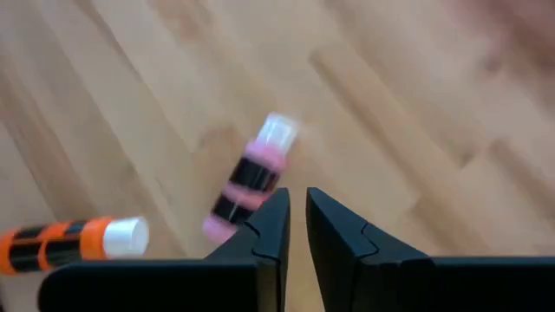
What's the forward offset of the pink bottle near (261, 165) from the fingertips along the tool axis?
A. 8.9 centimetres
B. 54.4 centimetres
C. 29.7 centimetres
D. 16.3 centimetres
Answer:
A.
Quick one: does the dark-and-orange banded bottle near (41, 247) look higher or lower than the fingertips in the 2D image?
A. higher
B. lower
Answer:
B.
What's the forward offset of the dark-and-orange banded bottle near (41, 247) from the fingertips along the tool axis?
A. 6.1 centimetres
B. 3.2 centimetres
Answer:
A.
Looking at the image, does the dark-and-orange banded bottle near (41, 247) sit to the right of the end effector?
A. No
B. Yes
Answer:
A.
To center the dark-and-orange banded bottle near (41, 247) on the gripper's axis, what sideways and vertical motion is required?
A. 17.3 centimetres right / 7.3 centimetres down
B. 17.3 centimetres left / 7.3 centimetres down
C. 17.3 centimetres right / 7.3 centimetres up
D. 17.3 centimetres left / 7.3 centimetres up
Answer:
B.
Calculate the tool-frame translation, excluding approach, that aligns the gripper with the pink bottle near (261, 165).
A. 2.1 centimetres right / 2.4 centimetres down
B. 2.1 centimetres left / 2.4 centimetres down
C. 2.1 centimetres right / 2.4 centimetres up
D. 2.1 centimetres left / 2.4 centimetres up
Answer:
B.
